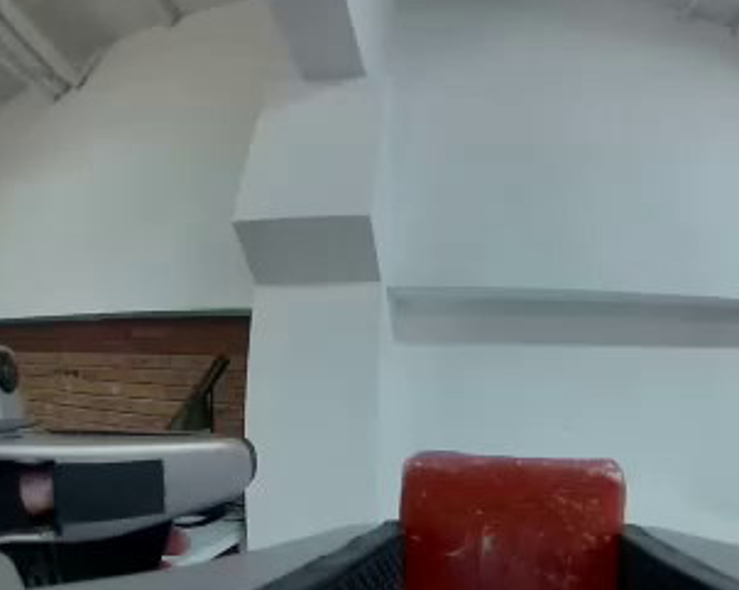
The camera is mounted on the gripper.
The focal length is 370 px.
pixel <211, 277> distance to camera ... 1320 mm.
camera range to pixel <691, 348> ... 924 mm.
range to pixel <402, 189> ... 1213 mm.
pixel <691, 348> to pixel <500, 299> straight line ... 714 mm.
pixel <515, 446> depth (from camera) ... 1027 mm.
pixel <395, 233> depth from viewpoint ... 1171 mm.
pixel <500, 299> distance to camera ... 1174 mm.
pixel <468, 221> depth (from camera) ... 1119 mm.
